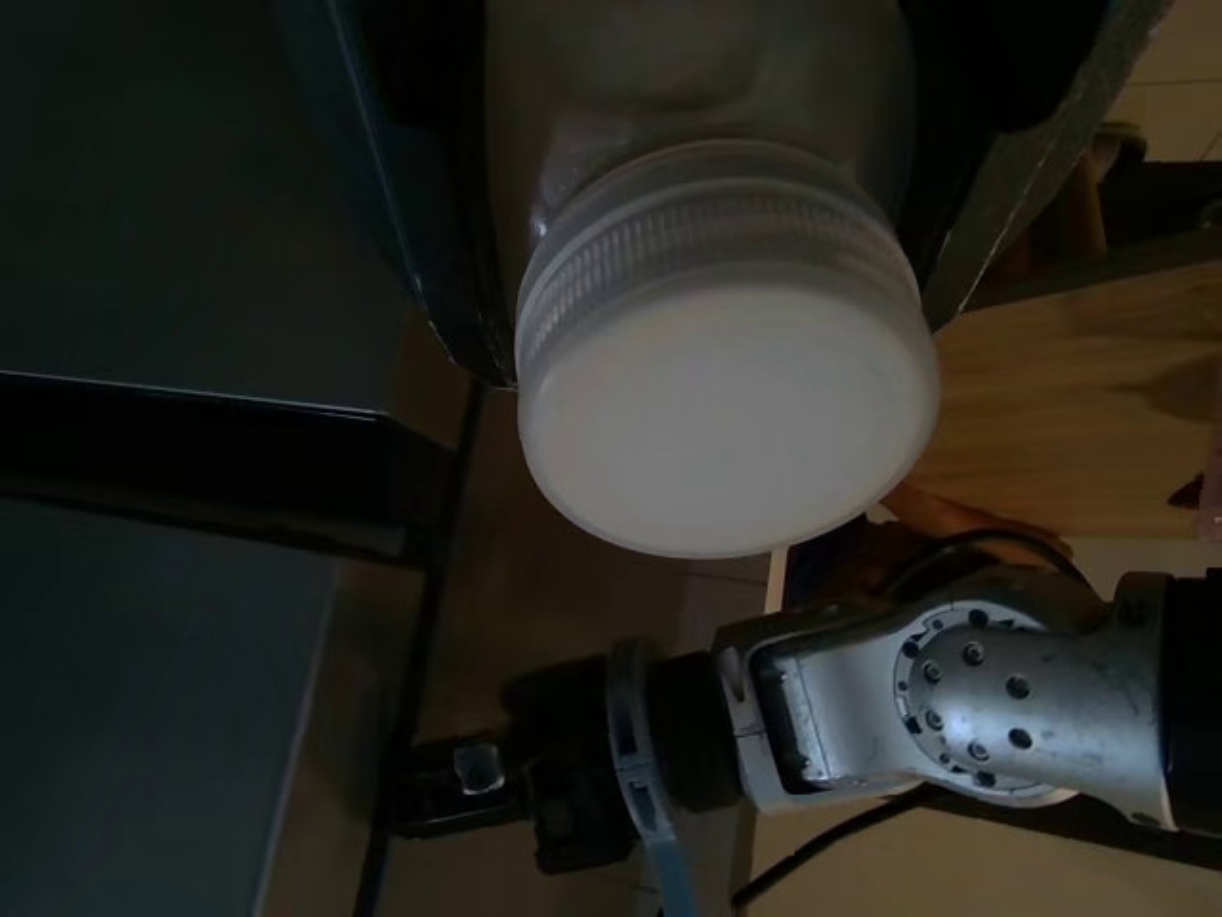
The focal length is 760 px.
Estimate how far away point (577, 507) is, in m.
0.073
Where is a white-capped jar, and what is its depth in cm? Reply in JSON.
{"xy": [697, 157], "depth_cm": 6.3}
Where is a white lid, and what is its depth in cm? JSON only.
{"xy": [728, 367], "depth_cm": 6.1}
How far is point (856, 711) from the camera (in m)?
0.221
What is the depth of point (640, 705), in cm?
23.2
